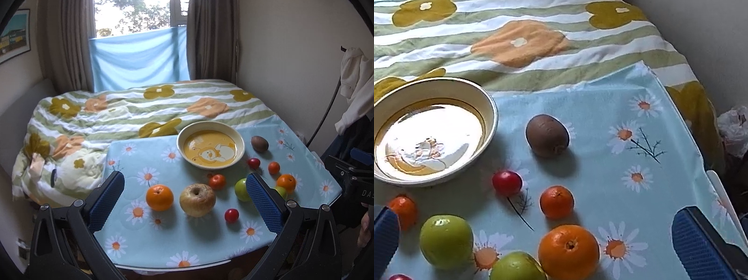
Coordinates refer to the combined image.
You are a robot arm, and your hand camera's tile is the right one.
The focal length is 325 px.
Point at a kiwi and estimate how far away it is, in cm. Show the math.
Location: (547, 136)
Edges: (537, 115), (557, 157)
Apparent size = √((557 - 537)² + (157 - 115)²) = 47 px
Physical size ≈ 6.0 cm
Depth = focal length × physical size / apparent size = 325 × 6.0 / 47 = 41.5 cm
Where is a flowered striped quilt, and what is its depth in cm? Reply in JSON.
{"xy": [439, 33], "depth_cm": 102.8}
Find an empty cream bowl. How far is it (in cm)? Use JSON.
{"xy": [426, 130], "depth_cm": 43.8}
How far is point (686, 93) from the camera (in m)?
0.73
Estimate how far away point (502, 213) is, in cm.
34.9
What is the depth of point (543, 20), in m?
1.07
